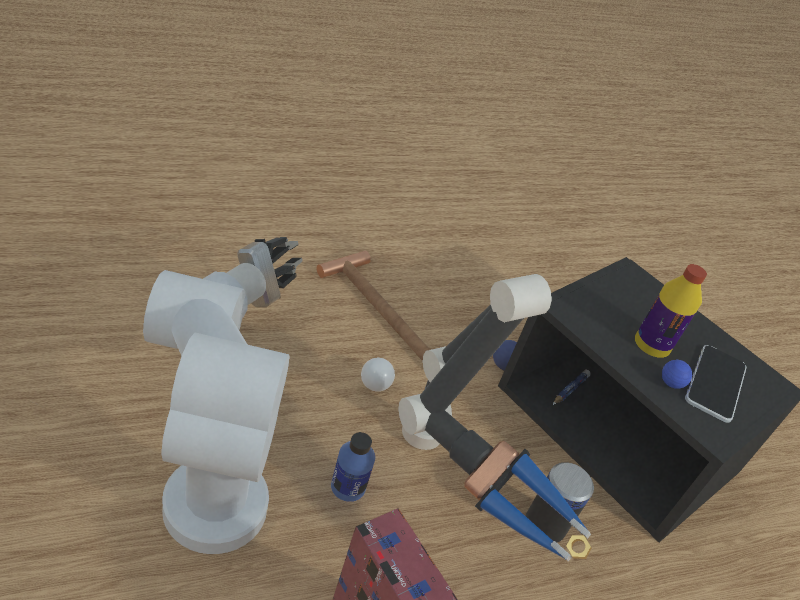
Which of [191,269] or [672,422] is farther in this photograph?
[191,269]

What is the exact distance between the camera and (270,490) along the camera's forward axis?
1147 mm

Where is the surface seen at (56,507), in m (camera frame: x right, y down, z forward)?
(-0.464, 0.280, 1.059)

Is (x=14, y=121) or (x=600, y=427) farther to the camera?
(x=14, y=121)

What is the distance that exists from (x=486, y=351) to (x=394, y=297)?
0.525 meters

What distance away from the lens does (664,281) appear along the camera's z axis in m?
1.743

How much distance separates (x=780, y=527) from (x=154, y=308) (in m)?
1.057

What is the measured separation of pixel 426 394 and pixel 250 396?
0.854 ft

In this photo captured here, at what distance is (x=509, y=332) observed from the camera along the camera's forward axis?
3.264ft

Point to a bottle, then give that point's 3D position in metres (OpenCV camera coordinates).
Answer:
(671,313), at (0.403, 0.020, 1.164)

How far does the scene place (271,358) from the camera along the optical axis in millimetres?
951

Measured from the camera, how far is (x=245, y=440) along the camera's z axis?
0.934 meters

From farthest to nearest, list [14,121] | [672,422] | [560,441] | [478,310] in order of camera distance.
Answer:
[14,121] > [478,310] > [560,441] > [672,422]

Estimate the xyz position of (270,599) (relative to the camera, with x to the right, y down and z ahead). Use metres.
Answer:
(-0.170, 0.392, 1.027)

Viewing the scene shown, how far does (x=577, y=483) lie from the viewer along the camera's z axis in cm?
111.8

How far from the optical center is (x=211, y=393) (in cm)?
92.2

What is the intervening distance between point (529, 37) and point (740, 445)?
1.848 m

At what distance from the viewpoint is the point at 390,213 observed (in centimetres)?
171.6
